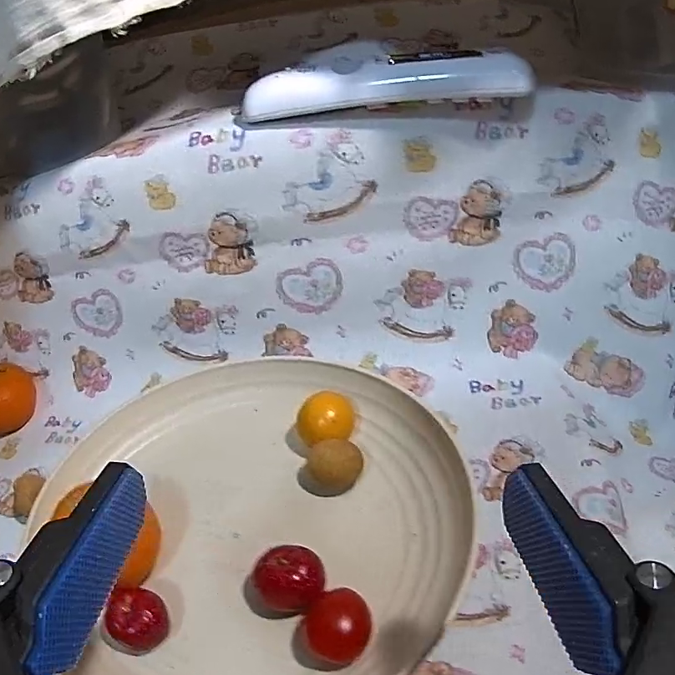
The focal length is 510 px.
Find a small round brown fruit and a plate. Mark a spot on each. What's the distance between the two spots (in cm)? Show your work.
Small round brown fruit: at (336, 459), depth ≈ 21.5 cm
Plate: at (210, 441), depth ≈ 25.4 cm
Difference across the image ≈ 6.3 cm
Depth difference = 25.4 - 21.5 = 3.9 cm
Total distance = √(difference across the image² + depth difference²) = √(6.3² + 3.9²) = 7.4 cm
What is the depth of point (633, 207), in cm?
24.0
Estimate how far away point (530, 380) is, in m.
0.27
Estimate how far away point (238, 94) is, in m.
0.30
